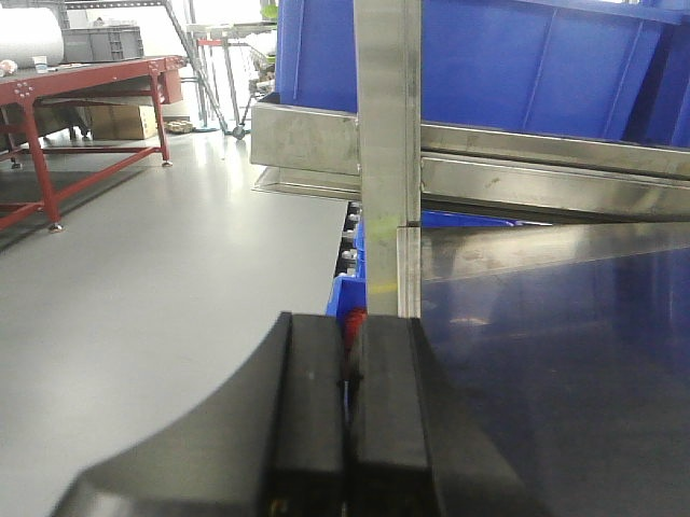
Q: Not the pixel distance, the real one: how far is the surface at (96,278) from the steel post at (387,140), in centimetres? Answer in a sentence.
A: The segment joining the surface at (96,278) and the steel post at (387,140) has a length of 192.9 cm.
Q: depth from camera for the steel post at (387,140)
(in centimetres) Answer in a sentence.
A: In this image, the depth of the steel post at (387,140) is roughly 54.4 cm.
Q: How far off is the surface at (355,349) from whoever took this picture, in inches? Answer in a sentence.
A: The camera is separated from the surface at (355,349) by 4.1 in.
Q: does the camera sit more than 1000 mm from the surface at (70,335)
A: Yes.
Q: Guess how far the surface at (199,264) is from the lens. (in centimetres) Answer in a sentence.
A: From the viewpoint of this photo, the surface at (199,264) is 226.9 cm away.
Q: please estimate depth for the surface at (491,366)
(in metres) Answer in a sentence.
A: In this image, the depth of the surface at (491,366) is roughly 0.346 m.
